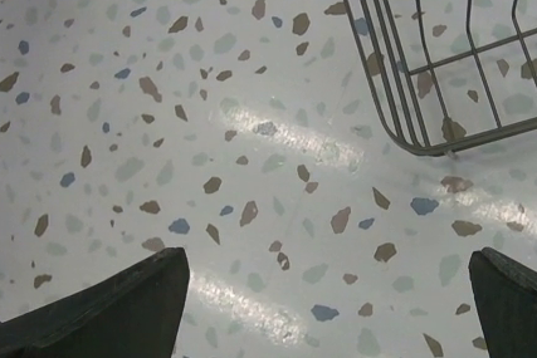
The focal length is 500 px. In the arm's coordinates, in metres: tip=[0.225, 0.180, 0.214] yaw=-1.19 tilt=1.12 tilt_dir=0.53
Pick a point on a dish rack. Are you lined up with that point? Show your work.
Dish rack: at (514, 13)
Going straight down, the gripper lands at: (410, 287)
Offset right in the image ≈ 0.081 m
Offset up in the image ≈ 0.189 m
Image right, in the arm's axes = (cos(yaw), sin(yaw)) = (cos(-1.19), sin(-1.19)) = (0.372, -0.928)
Image up, in the arm's axes = (-sin(yaw), cos(yaw)) = (0.928, 0.372)
Move = offset right * image right + offset up * image up = 0.081 * (0.372, -0.928) + 0.189 * (0.928, 0.372) = (0.206, -0.005) m
New position = tip + move = (0.225, 0.180) + (0.206, -0.005) = (0.431, 0.175) m
Distance to move = sqrt(0.206^2 + (-0.005)^2) = 0.206 m
Lined up (within 0.02 m)? 0.206 >= 0.02, so no
